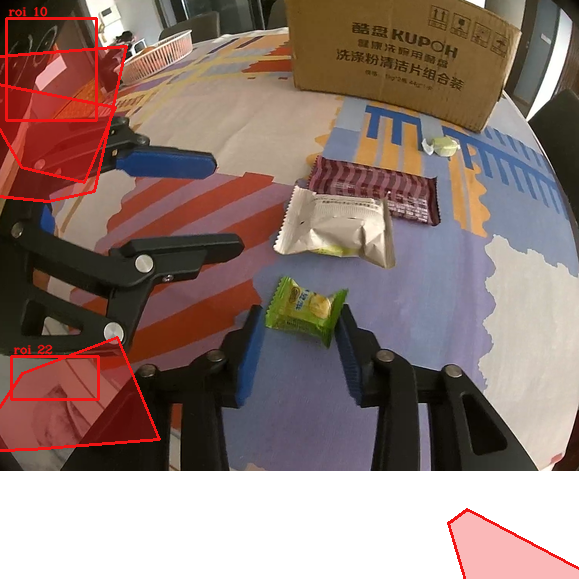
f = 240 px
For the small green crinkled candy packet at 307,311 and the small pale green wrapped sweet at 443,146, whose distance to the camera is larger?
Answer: The small pale green wrapped sweet
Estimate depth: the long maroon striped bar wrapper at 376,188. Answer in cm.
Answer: Approximately 15.1cm
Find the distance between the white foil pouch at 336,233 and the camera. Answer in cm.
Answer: Approximately 12.2cm
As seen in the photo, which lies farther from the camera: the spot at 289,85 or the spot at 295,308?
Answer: The spot at 289,85
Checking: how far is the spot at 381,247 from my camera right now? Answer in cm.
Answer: Approximately 11.6cm
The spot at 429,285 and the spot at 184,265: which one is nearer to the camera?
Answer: The spot at 184,265
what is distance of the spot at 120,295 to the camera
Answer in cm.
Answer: Approximately 6.5cm
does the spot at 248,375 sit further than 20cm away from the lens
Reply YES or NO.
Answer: NO
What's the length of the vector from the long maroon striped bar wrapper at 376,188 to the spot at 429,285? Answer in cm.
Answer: Approximately 7.2cm
